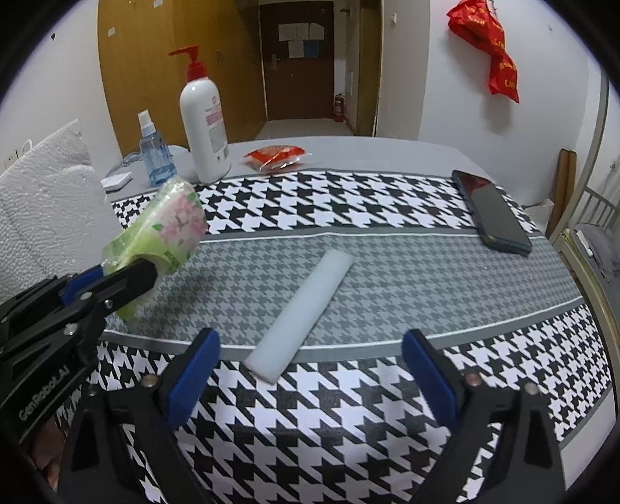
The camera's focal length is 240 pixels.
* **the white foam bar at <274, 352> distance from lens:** 13.1 cm
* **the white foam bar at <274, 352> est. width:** 2.2 cm
